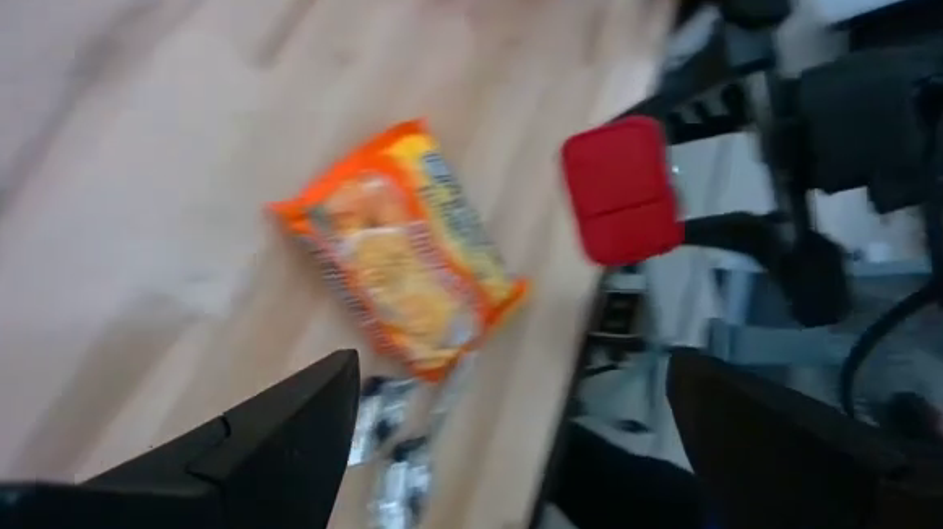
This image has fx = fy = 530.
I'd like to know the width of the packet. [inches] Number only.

5.4

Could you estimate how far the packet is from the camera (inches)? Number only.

11.6

